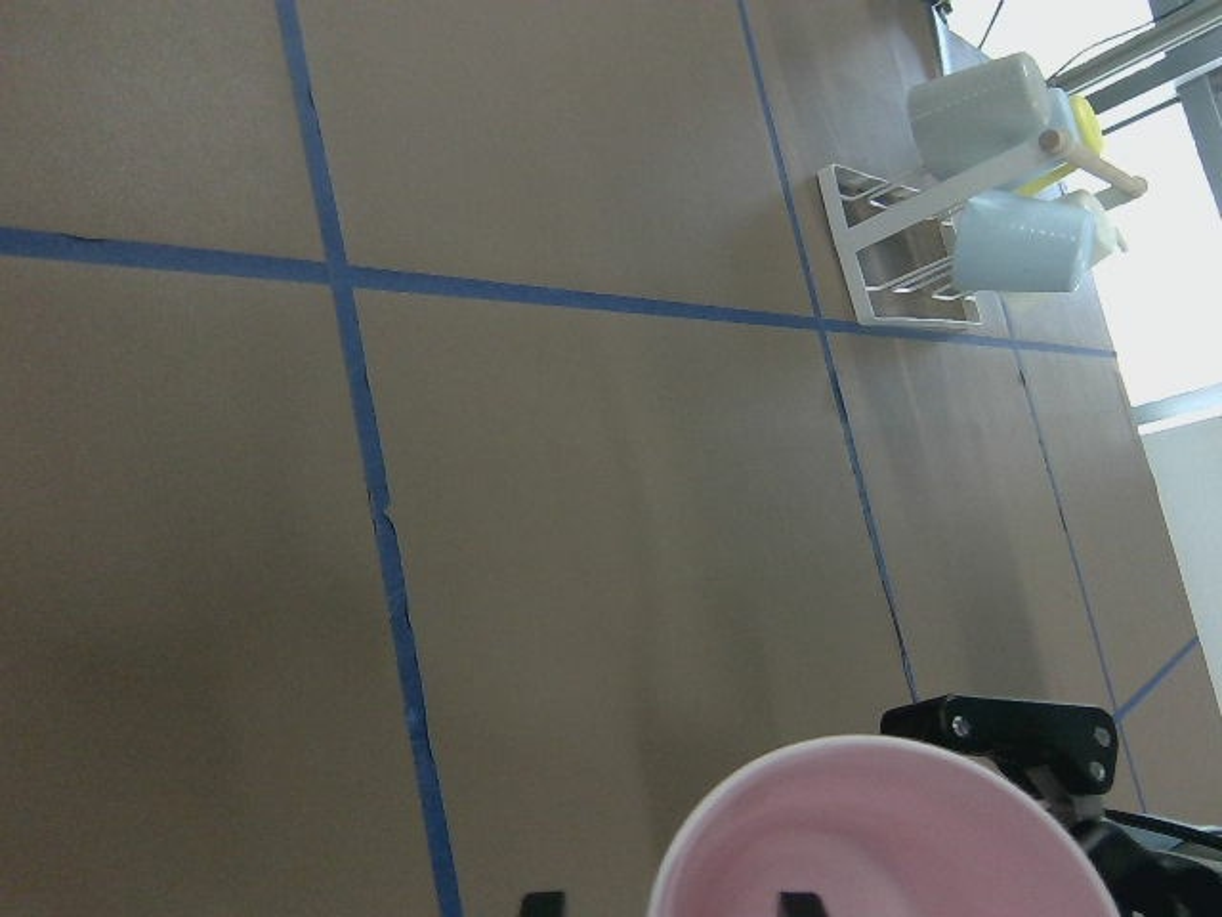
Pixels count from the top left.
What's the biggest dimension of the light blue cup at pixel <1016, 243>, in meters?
0.104 m.
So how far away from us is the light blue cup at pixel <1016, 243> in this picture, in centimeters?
63.7 cm.
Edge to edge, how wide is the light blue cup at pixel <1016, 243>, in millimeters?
69 mm.
